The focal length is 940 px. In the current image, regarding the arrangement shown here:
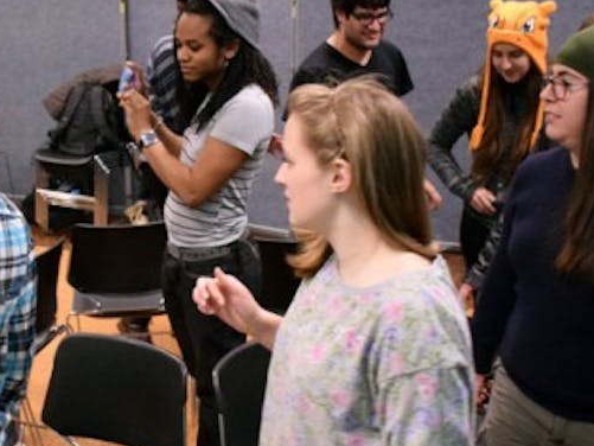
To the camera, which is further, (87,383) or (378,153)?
(87,383)

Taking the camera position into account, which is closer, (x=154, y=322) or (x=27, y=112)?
(x=154, y=322)

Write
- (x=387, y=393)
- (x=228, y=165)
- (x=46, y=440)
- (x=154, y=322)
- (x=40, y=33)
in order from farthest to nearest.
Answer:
(x=40, y=33), (x=154, y=322), (x=46, y=440), (x=228, y=165), (x=387, y=393)

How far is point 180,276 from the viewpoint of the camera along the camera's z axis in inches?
103

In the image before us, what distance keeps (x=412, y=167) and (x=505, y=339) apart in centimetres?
80

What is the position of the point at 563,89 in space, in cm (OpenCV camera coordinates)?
(49, -25, 182)

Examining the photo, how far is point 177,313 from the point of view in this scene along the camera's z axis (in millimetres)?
2751

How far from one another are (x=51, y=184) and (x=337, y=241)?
4.66 meters

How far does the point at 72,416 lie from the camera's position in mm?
2484

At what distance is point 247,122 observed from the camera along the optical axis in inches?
96.1

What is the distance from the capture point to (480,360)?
2172mm

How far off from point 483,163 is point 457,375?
1744mm

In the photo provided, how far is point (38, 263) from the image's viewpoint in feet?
10.1

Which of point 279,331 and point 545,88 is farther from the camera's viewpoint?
point 545,88

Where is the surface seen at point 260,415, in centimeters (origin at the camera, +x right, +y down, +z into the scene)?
(-9, 49, 240)

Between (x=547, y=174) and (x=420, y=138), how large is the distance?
649 millimetres

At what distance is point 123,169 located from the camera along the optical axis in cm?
546

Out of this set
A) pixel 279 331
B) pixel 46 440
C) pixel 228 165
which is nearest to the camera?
pixel 279 331

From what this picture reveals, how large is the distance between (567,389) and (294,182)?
83 cm

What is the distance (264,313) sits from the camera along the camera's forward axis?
1.67 metres

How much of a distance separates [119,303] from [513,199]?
1988 millimetres

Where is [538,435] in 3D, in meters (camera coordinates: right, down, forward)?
(0.49, 0.44, 1.98)

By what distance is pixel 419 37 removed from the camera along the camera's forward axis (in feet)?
17.3
